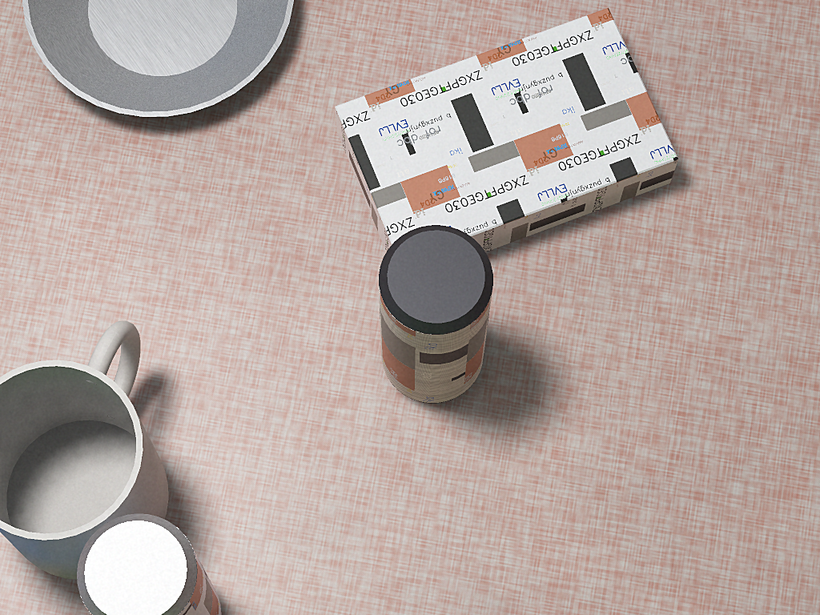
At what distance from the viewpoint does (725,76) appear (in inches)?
43.75

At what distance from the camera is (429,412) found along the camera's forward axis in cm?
105.5

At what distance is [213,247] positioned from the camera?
1081mm

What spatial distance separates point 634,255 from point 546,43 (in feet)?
0.398

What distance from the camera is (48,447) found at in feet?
3.427

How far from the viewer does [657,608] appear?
3.363 ft

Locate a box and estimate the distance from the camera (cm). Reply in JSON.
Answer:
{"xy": [509, 138], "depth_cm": 106.1}

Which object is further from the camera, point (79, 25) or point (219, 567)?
point (79, 25)

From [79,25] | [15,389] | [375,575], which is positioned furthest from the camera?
[79,25]

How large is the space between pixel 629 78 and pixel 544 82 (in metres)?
0.044

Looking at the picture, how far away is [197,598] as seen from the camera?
91.4 centimetres

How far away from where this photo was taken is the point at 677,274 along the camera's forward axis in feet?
3.535

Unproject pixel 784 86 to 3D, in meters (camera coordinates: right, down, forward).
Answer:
(0.204, -0.121, 1.110)

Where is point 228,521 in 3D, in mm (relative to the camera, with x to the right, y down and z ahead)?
(-92, 109, 1038)

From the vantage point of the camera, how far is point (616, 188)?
1.064 metres

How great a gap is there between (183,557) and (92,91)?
30.1 centimetres

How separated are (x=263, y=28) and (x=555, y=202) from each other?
18.9 cm

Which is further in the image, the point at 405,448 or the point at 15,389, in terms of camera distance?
the point at 405,448
